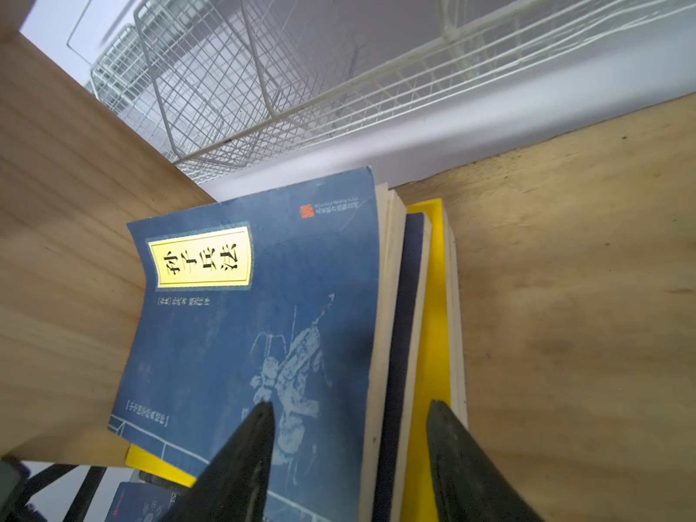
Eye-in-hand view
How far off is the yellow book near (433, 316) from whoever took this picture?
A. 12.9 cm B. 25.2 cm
A.
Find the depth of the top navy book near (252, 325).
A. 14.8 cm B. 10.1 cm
A.
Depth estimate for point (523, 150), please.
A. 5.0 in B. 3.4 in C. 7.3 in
C.
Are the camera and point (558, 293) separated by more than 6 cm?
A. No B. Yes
B.
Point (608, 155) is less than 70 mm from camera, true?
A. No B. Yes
A.
